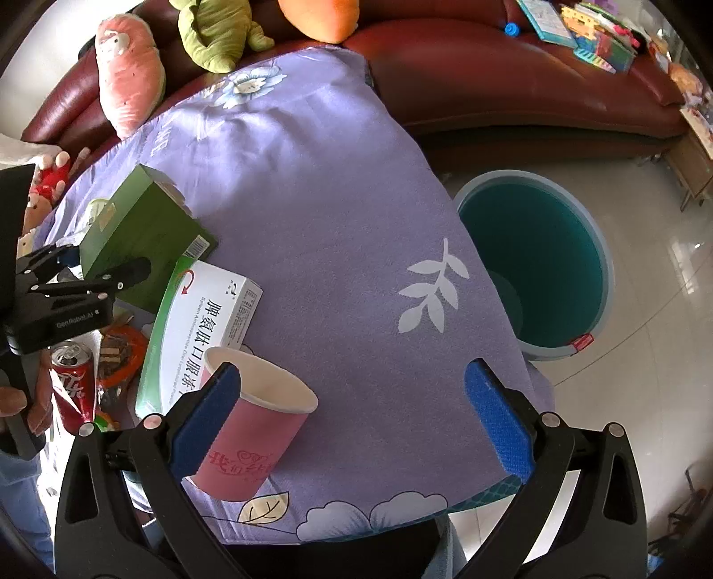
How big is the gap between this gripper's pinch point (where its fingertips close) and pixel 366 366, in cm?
5.1

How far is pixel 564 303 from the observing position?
311 mm

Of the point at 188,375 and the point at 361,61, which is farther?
the point at 361,61

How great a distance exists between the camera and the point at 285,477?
0.157 metres

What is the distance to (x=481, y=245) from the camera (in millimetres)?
386

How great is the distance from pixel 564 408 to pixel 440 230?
0.697 metres

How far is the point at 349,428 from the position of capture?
6.48 inches

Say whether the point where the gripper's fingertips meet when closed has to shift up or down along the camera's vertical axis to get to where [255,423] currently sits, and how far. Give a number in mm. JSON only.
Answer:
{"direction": "down", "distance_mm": 29}

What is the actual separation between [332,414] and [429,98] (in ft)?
1.788

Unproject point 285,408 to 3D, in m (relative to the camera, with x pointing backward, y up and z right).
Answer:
(-0.121, -0.058, -0.032)

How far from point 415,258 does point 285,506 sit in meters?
0.210

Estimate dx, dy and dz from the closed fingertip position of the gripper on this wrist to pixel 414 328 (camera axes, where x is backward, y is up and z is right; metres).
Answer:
(-0.052, 0.009, 0.041)

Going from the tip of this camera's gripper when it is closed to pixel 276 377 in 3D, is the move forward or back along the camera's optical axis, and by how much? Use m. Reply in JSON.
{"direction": "forward", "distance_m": 0.033}

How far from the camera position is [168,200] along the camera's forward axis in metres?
0.167

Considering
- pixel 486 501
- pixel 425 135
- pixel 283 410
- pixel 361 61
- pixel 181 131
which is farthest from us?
pixel 425 135

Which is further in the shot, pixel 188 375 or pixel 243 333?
pixel 243 333

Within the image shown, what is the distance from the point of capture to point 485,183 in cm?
28.6

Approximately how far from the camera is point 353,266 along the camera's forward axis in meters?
0.201

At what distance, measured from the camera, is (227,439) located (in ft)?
0.370

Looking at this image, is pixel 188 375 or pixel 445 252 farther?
pixel 445 252

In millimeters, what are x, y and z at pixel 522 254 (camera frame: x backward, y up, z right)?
(-377, 54, 271)

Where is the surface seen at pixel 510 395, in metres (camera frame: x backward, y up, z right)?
(-0.077, -0.036, 0.053)

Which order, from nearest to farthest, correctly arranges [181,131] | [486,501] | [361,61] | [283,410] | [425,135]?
[283,410] < [486,501] < [181,131] < [361,61] < [425,135]

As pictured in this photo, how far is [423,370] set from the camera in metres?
0.171

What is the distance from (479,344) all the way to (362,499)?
0.447ft

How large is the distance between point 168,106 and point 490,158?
3.074 feet

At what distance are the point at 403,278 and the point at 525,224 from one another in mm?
273
